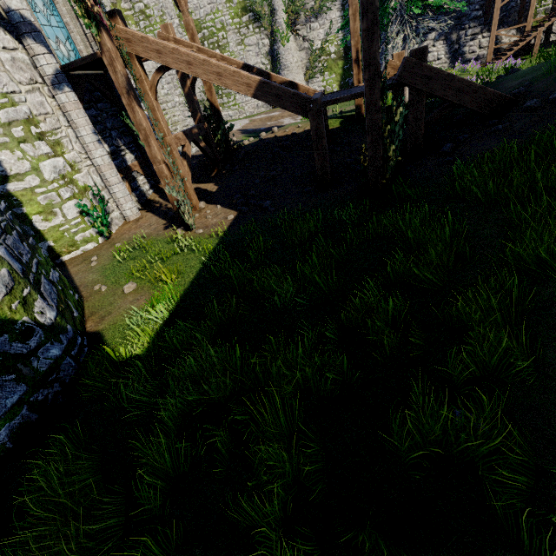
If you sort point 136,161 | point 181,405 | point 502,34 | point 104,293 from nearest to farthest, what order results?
point 181,405, point 104,293, point 136,161, point 502,34

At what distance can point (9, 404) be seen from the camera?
3.89 m

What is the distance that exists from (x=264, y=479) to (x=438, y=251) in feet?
13.1

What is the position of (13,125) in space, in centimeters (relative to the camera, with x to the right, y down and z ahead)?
(-752, -433, 790)

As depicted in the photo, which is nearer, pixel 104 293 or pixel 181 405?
pixel 181 405

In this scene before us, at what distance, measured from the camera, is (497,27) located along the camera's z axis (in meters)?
22.5

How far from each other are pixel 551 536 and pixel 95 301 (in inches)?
318

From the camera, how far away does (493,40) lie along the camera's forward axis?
21.8 metres

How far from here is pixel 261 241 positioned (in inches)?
262

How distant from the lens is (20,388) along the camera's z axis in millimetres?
4027

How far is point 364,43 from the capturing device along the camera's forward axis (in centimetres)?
591

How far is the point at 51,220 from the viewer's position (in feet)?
29.7

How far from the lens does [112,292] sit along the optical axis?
691 centimetres

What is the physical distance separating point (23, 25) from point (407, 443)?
1319 cm

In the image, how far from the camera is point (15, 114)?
7.90 m

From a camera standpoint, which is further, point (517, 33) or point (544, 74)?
point (517, 33)

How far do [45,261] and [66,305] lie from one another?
1.21 metres

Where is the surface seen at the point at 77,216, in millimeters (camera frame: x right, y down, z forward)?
(-6849, -2095, 9508)

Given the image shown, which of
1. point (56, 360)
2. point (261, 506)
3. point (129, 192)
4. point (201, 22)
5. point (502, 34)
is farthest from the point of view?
point (201, 22)

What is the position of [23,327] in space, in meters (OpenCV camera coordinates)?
(-3.78, 0.73, 4.12)

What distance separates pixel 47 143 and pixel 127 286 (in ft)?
19.6

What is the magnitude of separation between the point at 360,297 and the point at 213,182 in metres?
9.75

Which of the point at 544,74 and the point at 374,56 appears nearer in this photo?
the point at 374,56
